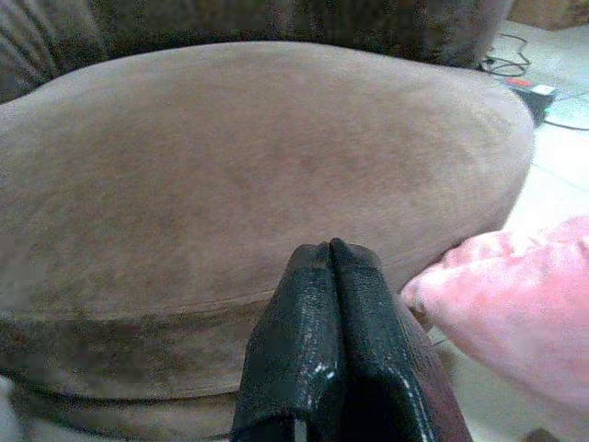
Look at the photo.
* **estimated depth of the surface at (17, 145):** 316 mm
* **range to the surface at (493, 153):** 366 mm
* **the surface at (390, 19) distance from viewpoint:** 558 mm
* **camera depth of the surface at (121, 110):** 347 mm
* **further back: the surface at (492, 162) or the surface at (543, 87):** the surface at (543, 87)
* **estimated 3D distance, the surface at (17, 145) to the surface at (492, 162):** 427 mm
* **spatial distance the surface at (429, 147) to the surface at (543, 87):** 1128 mm
